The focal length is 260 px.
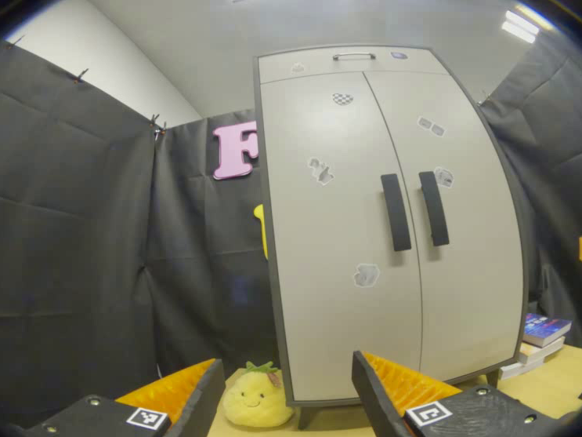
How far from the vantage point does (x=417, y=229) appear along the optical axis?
0.424 m

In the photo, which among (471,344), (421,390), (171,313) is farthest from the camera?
(171,313)

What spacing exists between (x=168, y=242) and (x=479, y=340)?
1.171 metres

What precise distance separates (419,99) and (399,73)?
11.8cm

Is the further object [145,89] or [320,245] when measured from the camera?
[145,89]

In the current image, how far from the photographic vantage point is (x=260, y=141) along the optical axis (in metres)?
0.522

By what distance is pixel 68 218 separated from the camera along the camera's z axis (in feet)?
2.011

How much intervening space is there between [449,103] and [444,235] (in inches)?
14.46

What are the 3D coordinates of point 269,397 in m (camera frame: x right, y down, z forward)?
(-0.049, 0.484, 0.456)

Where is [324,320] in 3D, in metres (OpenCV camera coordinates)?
(0.063, 0.211, 0.421)

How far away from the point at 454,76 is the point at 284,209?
24.20 inches

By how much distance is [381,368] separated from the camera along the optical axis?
10.9cm

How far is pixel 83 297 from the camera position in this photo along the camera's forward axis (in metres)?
0.598

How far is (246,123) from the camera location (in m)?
1.168

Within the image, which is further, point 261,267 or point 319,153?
point 261,267

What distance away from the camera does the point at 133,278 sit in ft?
2.834

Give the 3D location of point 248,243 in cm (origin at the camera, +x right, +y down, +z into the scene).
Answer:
(-17.8, 11.9, 103.6)

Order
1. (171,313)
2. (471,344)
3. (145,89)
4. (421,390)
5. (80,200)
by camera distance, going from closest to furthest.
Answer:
(421,390) → (471,344) → (80,200) → (171,313) → (145,89)

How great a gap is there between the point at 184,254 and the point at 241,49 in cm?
199.6

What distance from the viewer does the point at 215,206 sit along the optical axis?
107.1 centimetres

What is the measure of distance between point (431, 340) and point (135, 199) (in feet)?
3.947

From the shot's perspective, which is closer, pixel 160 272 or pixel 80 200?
pixel 80 200

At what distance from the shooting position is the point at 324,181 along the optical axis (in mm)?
475
